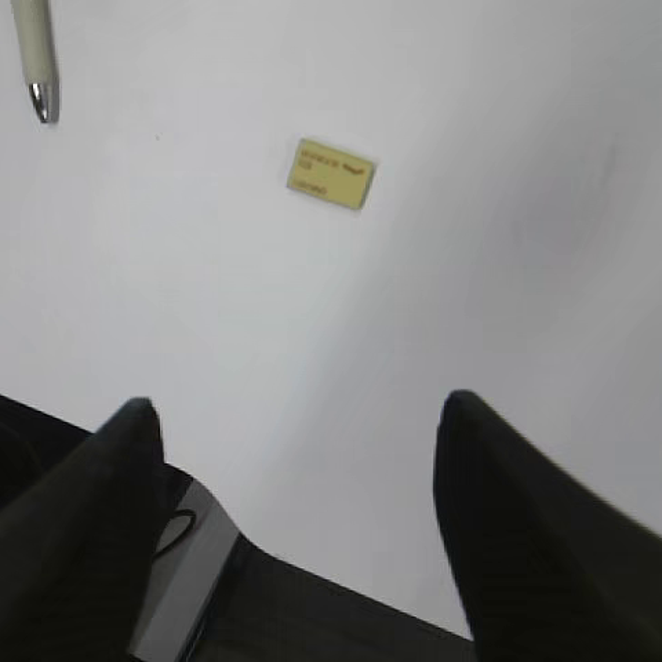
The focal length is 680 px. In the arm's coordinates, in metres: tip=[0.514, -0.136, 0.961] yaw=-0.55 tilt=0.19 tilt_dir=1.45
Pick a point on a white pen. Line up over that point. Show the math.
White pen: at (32, 37)
Where the gripper would land: (328, 262)
Offset right in the image ≈ -0.117 m
Offset up in the image ≈ 0.090 m
Image right, in the arm's axes = (cos(yaw), sin(yaw)) = (cos(-0.55), sin(-0.55)) = (0.853, -0.523)
Image up, in the arm's axes = (-sin(yaw), cos(yaw)) = (0.523, 0.853)
Move = offset right × image right + offset up × image up = -0.117 × (0.853, -0.523) + 0.090 × (0.523, 0.853) = (-0.053, 0.138) m
Target = tip + move = (0.514, -0.136) + (-0.053, 0.138) = (0.461, 0.002) m
Distance to move = √((-0.053)² + 0.138²) = 0.148 m
Lined up to begin with (within 0.02 m)? 0.148 ≥ 0.02, so no
